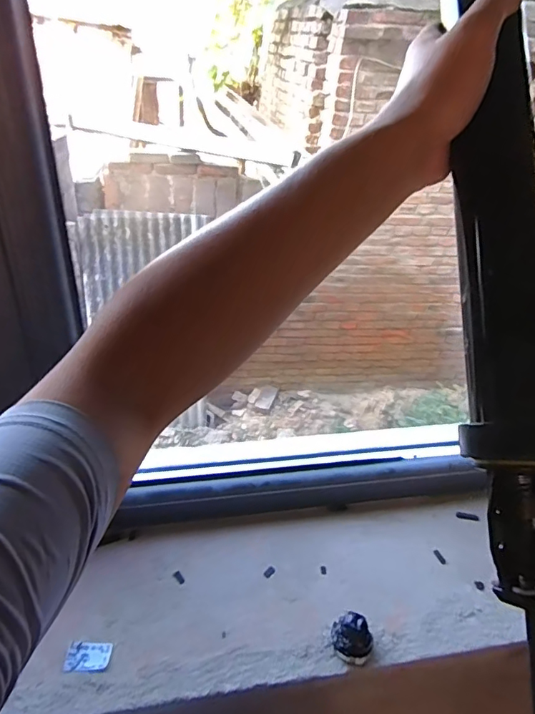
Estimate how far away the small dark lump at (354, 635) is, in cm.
57.4
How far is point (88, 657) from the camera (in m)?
0.56
